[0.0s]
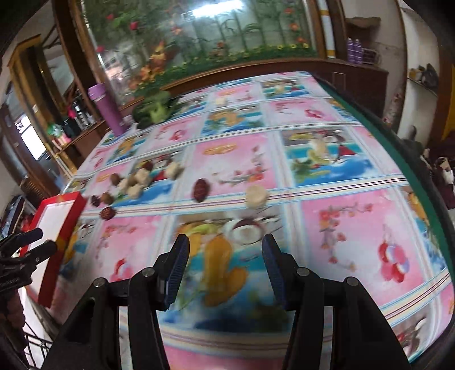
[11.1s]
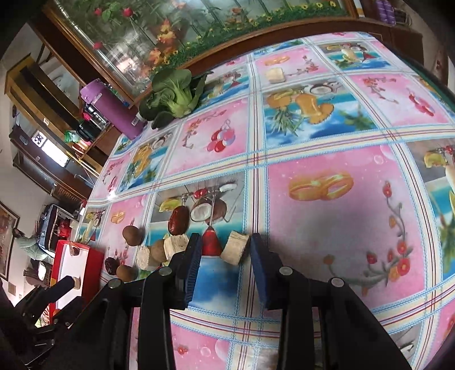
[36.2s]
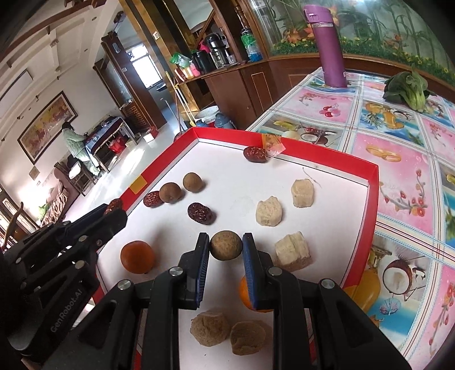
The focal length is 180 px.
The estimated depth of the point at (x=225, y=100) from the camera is 1443 mm.
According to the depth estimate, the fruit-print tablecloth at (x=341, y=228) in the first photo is 142 mm from the camera.
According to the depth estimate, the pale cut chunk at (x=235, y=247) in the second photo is 114 mm from the camera.
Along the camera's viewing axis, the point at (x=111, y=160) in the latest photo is 3314 mm out.
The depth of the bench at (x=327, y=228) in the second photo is 106 mm.
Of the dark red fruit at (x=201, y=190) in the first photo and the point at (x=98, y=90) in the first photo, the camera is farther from the point at (x=98, y=90) in the first photo.
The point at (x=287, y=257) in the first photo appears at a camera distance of 88 mm.
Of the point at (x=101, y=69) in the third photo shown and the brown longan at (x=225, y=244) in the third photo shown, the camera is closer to the brown longan at (x=225, y=244) in the third photo shown.
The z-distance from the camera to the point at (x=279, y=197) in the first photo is 188 mm.
